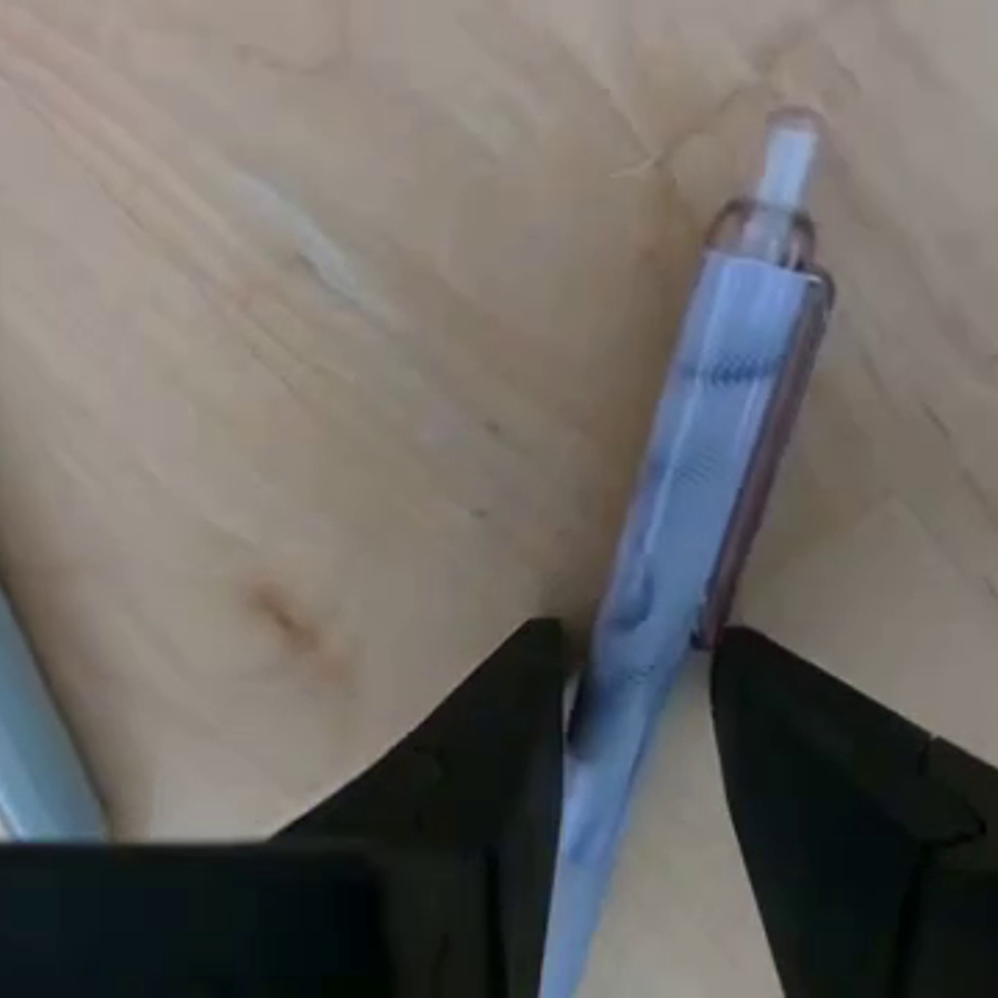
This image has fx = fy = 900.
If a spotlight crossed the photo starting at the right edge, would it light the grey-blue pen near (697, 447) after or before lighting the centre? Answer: Before.
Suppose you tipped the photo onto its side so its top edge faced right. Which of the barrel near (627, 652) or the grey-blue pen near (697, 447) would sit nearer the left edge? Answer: The barrel.
